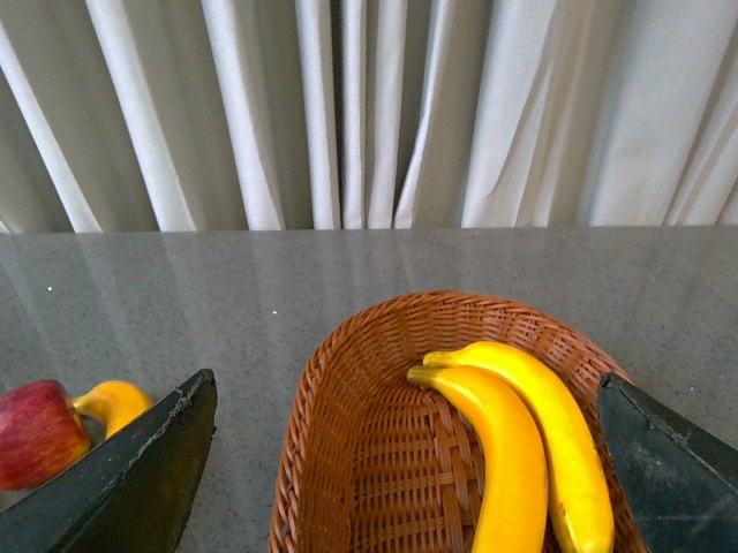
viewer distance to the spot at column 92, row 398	14.7 in.
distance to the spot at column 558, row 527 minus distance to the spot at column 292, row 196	-16.5 in.
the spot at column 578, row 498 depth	10.8 in.
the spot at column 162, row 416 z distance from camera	3.1 in.
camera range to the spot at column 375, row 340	15.7 in.
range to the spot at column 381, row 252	24.7 in.
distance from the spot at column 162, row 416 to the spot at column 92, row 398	14.0 in.
